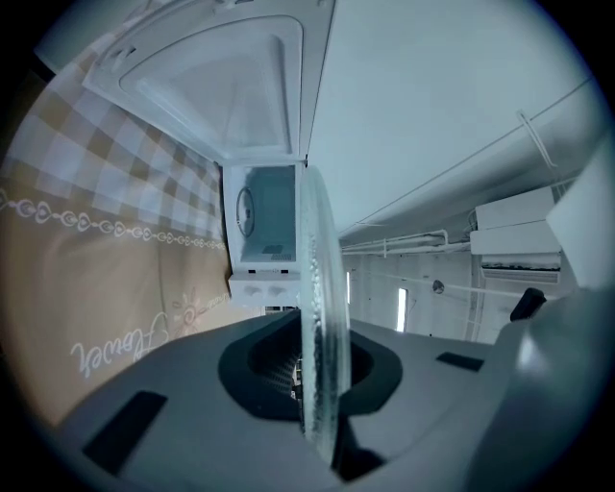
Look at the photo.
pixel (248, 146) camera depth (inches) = 10
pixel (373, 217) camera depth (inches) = 86
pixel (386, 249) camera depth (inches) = 106
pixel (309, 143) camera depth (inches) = 10
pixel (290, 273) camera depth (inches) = 17
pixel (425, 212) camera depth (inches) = 73
